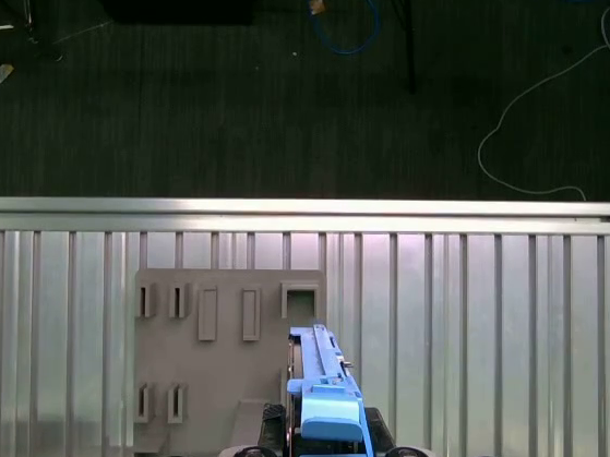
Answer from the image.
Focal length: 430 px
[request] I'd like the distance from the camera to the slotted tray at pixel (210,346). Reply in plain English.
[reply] The depth is 46.0 cm.
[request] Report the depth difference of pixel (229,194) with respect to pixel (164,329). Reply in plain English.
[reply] Pixel (229,194) is farther by 85.7 cm.
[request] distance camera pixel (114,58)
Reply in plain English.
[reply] Maybe 132.0 cm.
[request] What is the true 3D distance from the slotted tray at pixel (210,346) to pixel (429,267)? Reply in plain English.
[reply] ~25.8 cm
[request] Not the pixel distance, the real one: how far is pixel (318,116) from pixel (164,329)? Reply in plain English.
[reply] I'd say 100.4 cm.
